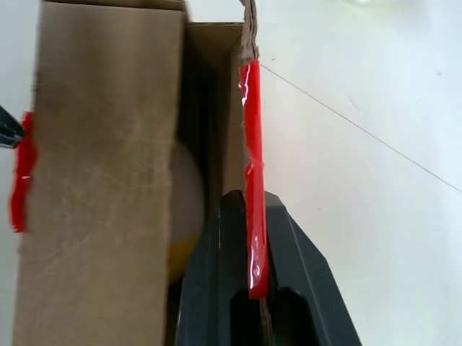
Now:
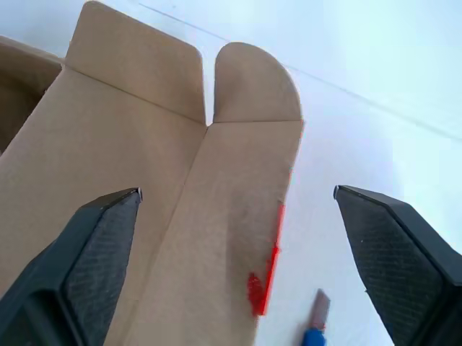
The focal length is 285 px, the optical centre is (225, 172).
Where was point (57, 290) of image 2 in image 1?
on the gripper
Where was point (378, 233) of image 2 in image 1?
on the gripper
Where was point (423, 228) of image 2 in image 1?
on the gripper
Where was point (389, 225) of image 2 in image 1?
on the gripper
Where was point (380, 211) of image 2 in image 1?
on the gripper
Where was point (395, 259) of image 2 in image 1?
on the gripper
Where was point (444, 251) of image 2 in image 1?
on the gripper
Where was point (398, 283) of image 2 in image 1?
on the gripper
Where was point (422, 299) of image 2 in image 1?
on the gripper
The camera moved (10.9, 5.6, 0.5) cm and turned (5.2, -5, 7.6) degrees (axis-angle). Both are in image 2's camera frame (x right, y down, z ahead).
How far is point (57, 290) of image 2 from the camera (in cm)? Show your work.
Match in image 1: it moves with the camera, so can't triangulate
Depth ≈ 5.2 cm
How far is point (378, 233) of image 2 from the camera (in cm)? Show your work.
Match in image 1: it moves with the camera, so can't triangulate
Depth ≈ 7.5 cm
